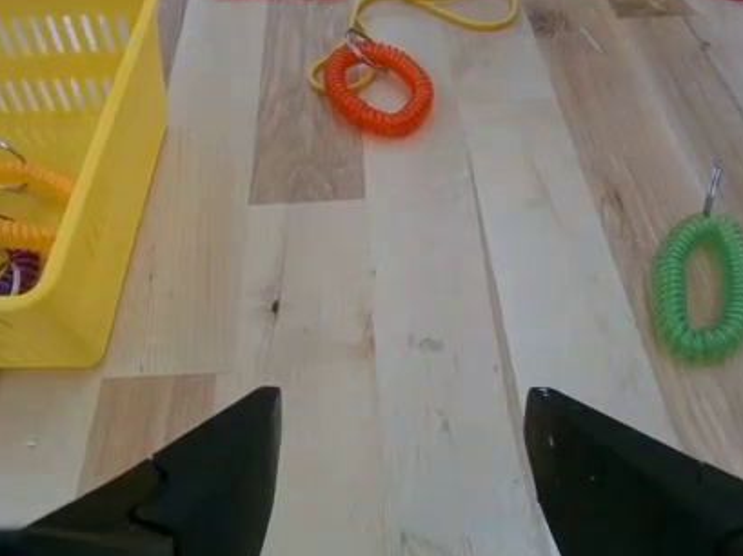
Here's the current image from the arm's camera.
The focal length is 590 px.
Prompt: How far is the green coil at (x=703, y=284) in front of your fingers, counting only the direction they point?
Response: ~0.098m

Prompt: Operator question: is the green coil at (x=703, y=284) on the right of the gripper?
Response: yes

